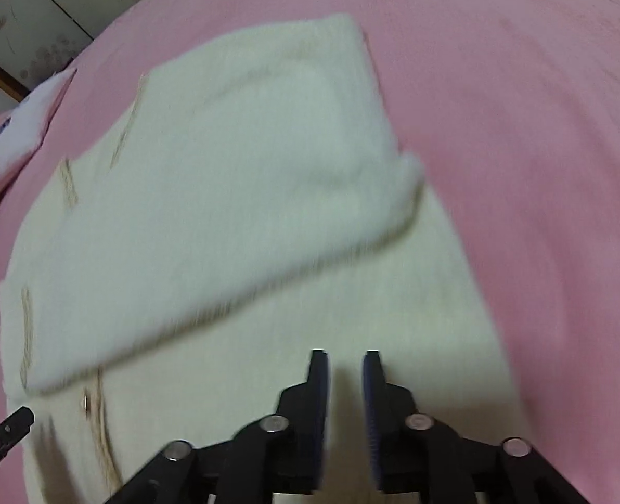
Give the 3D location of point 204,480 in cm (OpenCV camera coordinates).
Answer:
(-2.6, 5.3, 5.8)

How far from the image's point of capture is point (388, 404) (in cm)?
8.1

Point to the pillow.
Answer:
[13,145]

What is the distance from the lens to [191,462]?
0.059 m

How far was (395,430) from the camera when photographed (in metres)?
0.069

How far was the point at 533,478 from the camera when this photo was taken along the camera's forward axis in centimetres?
4.2

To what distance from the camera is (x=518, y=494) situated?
0.128ft

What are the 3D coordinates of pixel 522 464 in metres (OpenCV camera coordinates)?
(0.047, 0.046, 0.047)

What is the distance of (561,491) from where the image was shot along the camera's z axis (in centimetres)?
3.6

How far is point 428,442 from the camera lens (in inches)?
2.40

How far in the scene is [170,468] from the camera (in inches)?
2.20
